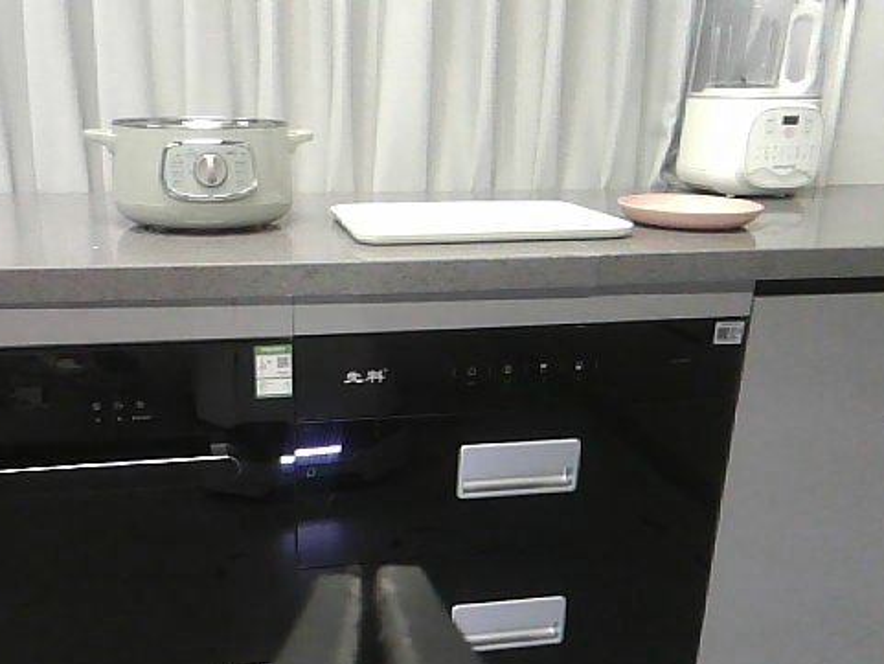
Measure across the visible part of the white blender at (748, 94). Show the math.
Actual size ≈ 23.5 cm
Edges: (690, 89), (820, 101)
Size in pixels = √((820 − 690)² + (101 − 89)²) = 131 px
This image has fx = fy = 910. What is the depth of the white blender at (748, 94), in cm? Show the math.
Distance = focal length × actual size / size in pixels = 910 × 23.5 / 131 = 163.2 cm
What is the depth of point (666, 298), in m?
1.121
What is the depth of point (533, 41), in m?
1.641
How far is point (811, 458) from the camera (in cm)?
124.5
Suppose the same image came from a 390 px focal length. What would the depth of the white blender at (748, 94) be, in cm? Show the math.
Distance = focal length × actual size / size in pixels = 390 × 23.5 / 131 = 70.0 cm
